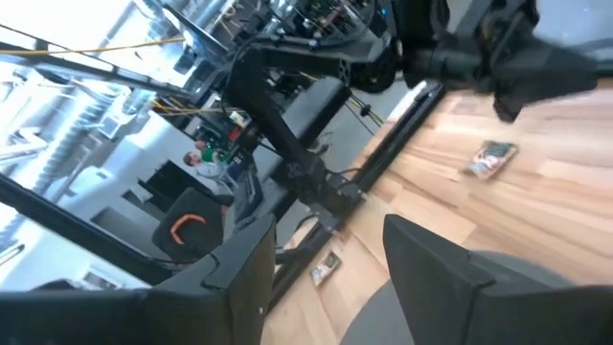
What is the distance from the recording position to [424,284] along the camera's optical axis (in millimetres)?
79

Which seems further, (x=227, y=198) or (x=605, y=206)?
(x=227, y=198)

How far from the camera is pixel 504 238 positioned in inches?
14.99

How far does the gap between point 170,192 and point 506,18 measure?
5.106m

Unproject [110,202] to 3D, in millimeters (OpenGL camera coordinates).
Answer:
(-2912, -421, -4647)

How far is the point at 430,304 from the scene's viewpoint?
76mm

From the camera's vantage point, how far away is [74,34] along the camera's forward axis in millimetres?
3432

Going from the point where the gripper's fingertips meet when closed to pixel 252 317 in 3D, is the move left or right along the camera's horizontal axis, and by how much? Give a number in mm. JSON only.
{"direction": "left", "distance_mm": 23}

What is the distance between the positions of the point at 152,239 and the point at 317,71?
2.064 m

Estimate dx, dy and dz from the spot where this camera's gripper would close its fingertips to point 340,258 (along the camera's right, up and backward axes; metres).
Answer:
(0.065, -0.153, -0.529)

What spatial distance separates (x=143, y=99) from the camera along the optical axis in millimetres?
4580

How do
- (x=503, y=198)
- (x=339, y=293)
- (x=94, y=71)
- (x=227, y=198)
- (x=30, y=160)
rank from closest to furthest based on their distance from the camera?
1. (x=503, y=198)
2. (x=339, y=293)
3. (x=227, y=198)
4. (x=94, y=71)
5. (x=30, y=160)

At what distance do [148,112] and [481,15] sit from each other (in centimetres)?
511.5

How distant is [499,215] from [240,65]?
441 mm

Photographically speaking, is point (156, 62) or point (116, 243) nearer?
point (116, 243)

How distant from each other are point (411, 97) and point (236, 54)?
51.1cm

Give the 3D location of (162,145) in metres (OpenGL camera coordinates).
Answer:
(-2.197, 0.459, -4.808)

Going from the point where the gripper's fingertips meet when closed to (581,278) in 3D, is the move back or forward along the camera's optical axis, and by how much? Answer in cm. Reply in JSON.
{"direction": "forward", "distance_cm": 18.4}

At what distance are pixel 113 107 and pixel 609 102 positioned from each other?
5189 millimetres

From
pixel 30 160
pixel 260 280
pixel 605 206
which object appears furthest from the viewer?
pixel 30 160

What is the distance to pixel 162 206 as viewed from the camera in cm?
482.9

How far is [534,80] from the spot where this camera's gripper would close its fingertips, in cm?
33.0

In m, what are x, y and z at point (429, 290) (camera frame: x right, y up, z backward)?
(0.031, -0.029, -0.077)

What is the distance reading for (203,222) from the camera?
85.81 inches

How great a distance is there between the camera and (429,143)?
0.642m

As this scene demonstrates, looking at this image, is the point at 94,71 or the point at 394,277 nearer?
the point at 394,277

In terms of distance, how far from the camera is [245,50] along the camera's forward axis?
48.9cm
